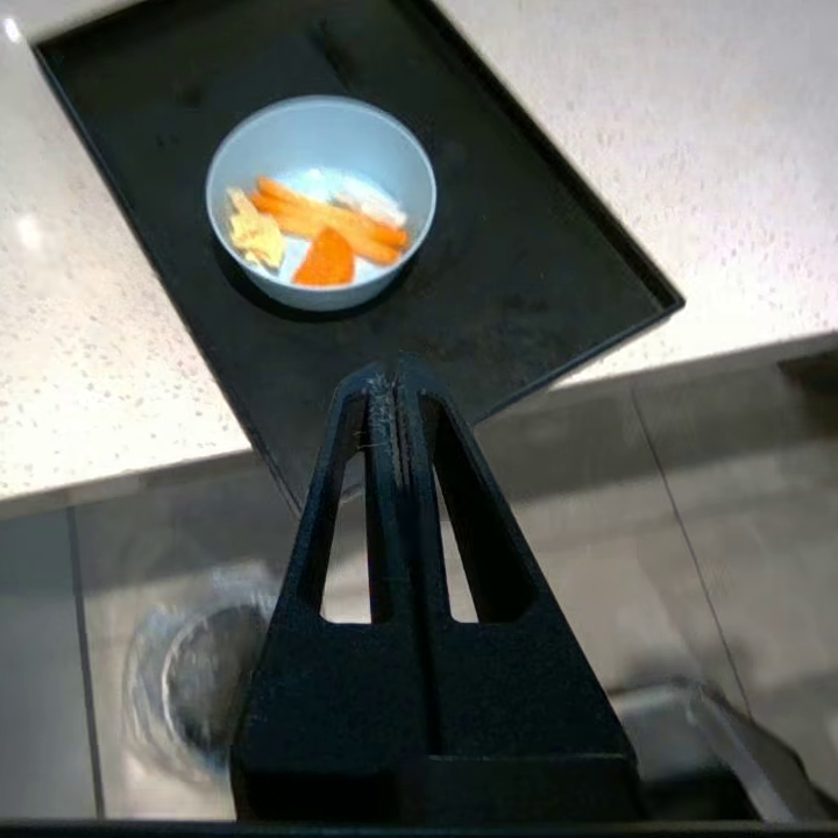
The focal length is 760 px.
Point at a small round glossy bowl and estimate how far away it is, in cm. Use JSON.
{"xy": [321, 141], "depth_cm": 43.3}
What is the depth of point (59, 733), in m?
0.907
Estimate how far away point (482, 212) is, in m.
0.452
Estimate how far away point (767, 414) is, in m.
1.278
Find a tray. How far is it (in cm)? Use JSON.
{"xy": [528, 286], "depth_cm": 43.6}
